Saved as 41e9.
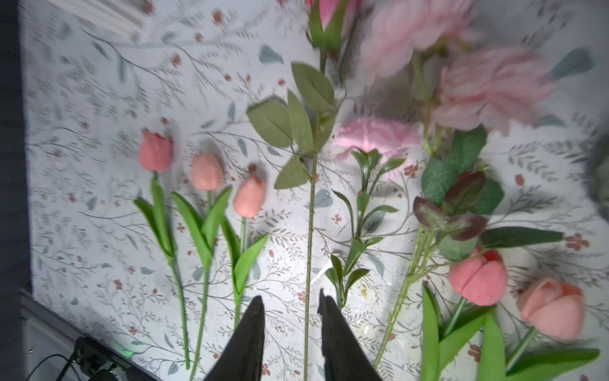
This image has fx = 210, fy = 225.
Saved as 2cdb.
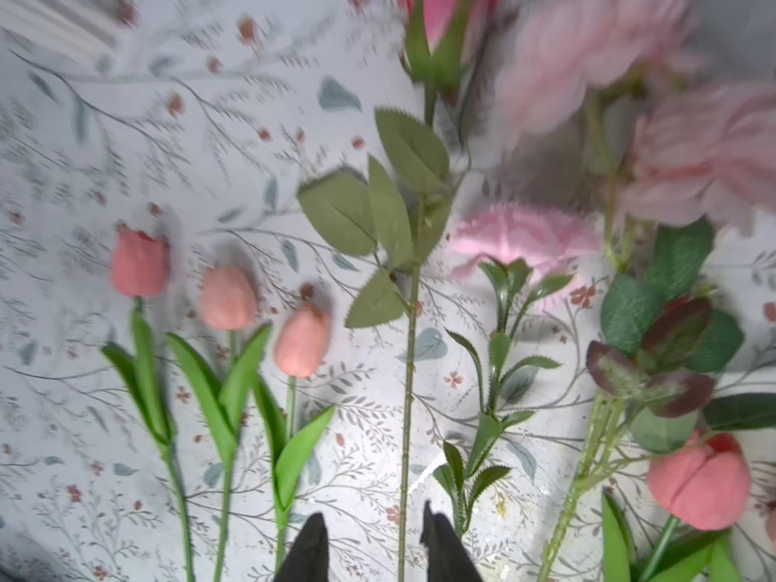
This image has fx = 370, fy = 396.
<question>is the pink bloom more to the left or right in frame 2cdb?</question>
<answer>right</answer>
